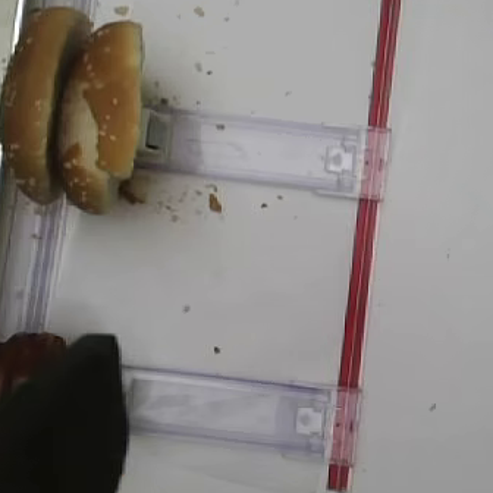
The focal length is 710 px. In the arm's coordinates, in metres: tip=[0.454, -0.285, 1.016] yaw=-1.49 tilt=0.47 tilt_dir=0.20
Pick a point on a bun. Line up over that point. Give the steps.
Bun: at (52, 38)
Where the gripper would land: (349, 299)
Error right in the image ≈ -0.120 m
Error up in the image ≈ 0.110 m
Image right, in the arm's axes = (cos(yaw), sin(yaw)) = (cos(-1.49), sin(-1.49)) = (0.081, -0.997)
Image up, in the arm's axes = (-sin(yaw), cos(yaw)) = (0.997, 0.081)
Move = error right × image right + error up × image up = -0.120 × (0.081, -0.997) + 0.110 × (0.997, 0.081) = (0.100, 0.129) m
Goal = tip + move = (0.454, -0.285) + (0.100, 0.129) = (0.554, -0.156) m
Length of the move = √(0.100² + 0.129²) = 0.163 m
Lined up already (within 0.02 m)? 0.163 ≥ 0.02, so no
